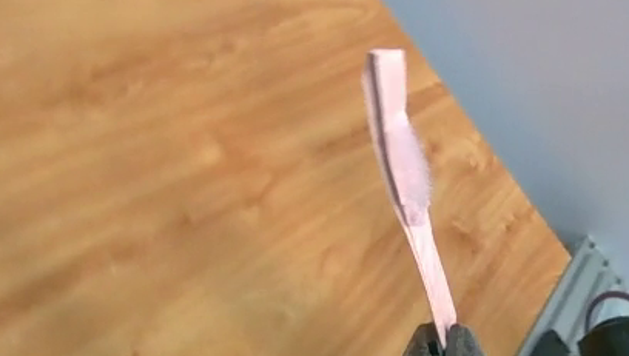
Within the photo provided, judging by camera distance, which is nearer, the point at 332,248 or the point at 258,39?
the point at 332,248

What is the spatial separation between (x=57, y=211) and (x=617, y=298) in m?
0.637

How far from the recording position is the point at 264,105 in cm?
57.5

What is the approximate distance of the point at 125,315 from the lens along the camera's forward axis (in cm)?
40.7

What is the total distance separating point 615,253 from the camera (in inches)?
31.16

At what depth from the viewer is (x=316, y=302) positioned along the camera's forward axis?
19.41 inches

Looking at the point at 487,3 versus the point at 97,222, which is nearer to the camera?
the point at 97,222

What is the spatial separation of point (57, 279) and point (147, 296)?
0.049 m

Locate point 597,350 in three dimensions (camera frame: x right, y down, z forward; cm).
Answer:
(21.9, 13.3, 48.0)

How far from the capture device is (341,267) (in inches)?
20.81

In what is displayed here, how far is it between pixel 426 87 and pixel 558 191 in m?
0.219

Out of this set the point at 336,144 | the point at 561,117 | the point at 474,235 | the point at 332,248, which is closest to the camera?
the point at 332,248

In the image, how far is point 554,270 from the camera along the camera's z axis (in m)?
0.720

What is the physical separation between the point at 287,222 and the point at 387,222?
10.9 centimetres

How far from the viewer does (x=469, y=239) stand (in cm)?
65.0

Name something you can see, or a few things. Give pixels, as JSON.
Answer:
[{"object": "matching pink strap", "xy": [410, 178]}]

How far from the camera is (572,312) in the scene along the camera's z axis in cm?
69.2

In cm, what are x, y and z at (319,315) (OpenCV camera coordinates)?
(0.4, 10.0, 49.0)
